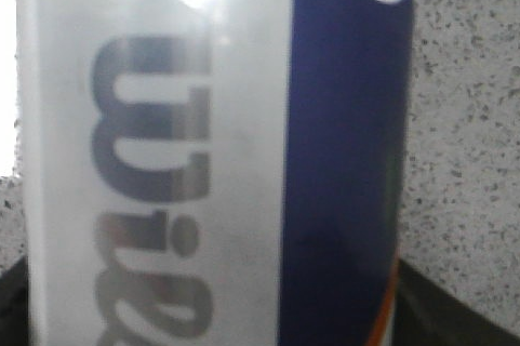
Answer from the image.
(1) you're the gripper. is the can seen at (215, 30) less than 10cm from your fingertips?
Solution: yes
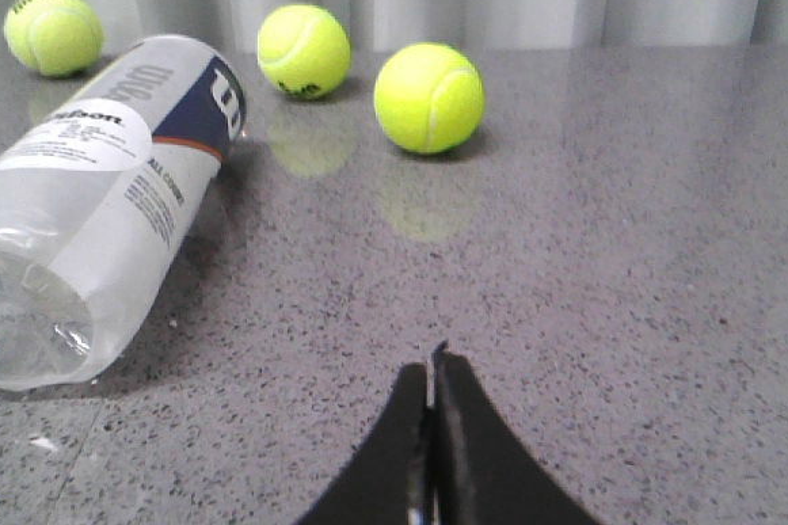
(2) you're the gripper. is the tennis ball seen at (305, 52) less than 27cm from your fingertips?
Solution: no
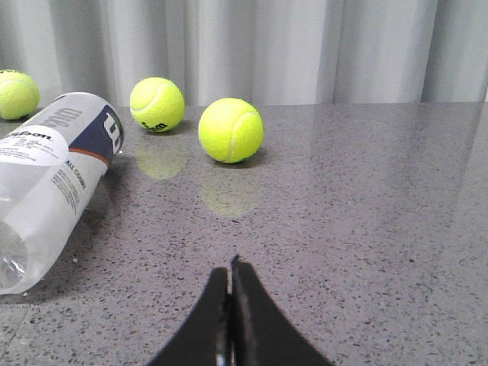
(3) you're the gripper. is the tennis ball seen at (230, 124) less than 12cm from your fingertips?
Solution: no
